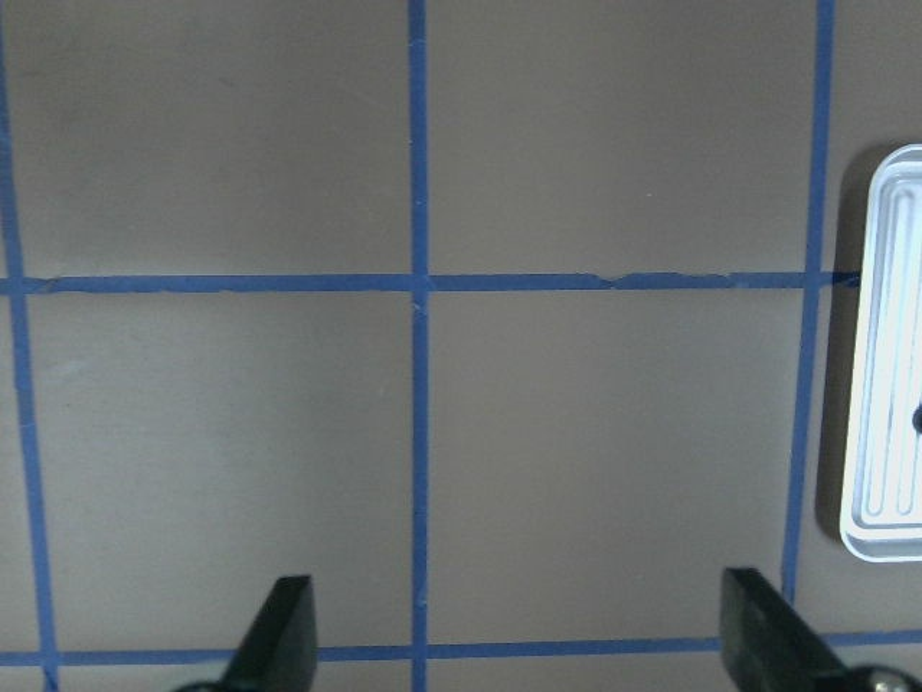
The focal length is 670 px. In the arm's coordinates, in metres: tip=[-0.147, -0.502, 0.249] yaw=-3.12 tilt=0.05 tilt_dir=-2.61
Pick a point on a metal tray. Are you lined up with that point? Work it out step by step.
Metal tray: pixel (882, 361)
Spot straight below the gripper: (470, 408)
Offset right in the picture ≈ 0.259 m
Offset up in the picture ≈ 0.023 m
Picture right, in the arm's axes = (cos(yaw), sin(yaw)) = (cos(-3.12), sin(-3.12)) = (-1.000, -0.022)
Picture up, in the arm's axes = (-sin(yaw), cos(yaw)) = (0.022, -1.000)
Move = offset right × picture right + offset up × picture up = 0.259 × (-1.000, -0.022) + 0.023 × (0.022, -1.000) = (-0.258, -0.029) m
Goal = tip + move = (-0.147, -0.502) + (-0.258, -0.029) = (-0.405, -0.531) m
Length of the move = √((-0.258)² + (-0.029)²) = 0.260 m
Lined up (within 0.02 m)? 0.260 ≥ 0.02, so no
